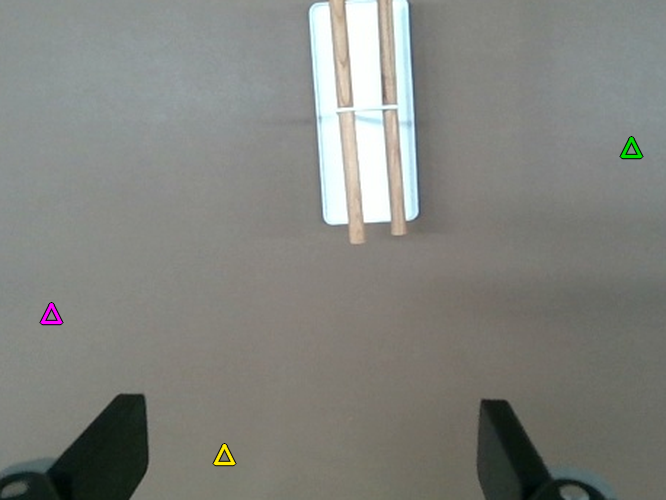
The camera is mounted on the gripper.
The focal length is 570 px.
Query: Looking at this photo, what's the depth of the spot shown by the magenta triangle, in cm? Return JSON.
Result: {"answer_cm": 68.3}
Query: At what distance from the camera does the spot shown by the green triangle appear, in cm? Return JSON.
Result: {"answer_cm": 60.0}
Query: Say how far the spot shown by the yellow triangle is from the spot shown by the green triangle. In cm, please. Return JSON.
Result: {"answer_cm": 59.4}
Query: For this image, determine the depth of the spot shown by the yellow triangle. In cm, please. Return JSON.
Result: {"answer_cm": 70.5}
